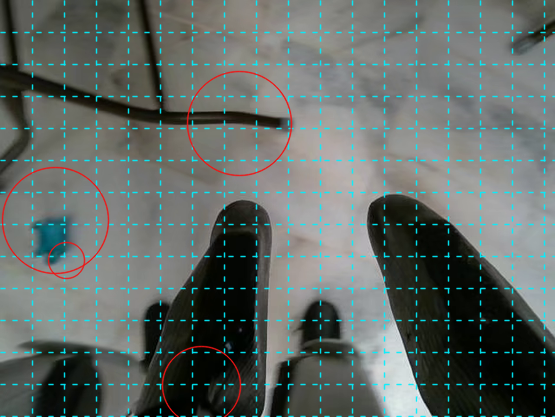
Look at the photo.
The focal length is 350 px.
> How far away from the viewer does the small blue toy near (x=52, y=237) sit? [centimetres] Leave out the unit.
66.9
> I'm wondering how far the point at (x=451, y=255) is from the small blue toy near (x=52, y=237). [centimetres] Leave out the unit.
76.1
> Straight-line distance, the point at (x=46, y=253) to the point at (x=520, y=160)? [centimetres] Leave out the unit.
89.6
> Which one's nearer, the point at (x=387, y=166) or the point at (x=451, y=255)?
point at (x=451, y=255)
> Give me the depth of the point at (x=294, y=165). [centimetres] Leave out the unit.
65.7
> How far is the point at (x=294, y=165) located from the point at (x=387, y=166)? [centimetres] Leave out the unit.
17.0
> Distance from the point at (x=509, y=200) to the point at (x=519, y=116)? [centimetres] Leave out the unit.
16.4
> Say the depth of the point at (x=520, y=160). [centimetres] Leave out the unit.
63.4
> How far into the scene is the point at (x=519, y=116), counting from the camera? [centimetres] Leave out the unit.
65.1
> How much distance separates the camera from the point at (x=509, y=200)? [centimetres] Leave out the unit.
62.4
